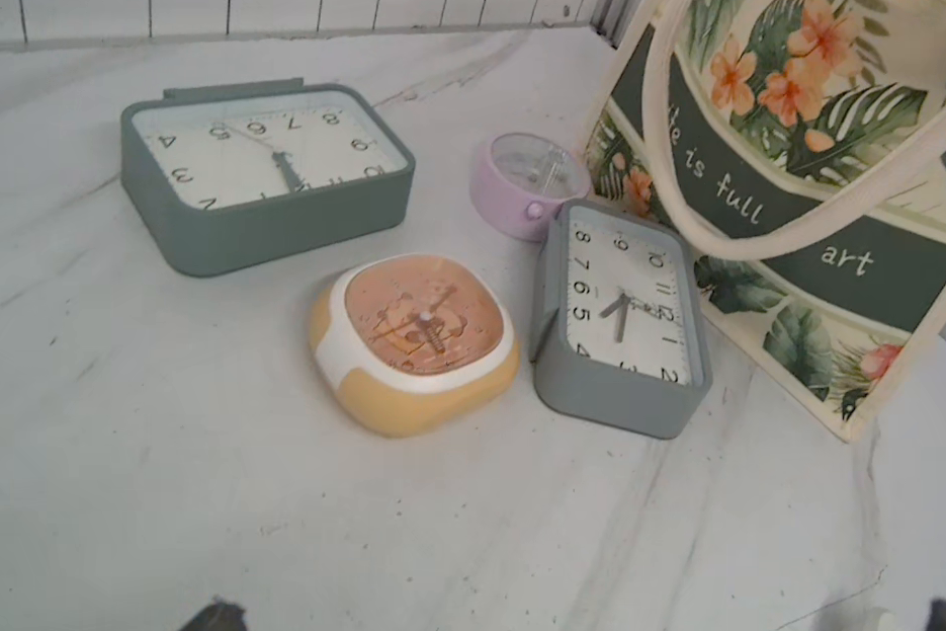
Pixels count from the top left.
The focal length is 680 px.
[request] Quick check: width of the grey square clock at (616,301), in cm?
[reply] 10.8 cm.
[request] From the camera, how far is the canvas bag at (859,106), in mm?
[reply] 383 mm.
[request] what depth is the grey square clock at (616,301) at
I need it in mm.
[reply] 418 mm.
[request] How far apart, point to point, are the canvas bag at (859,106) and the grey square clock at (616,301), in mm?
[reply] 173 mm.
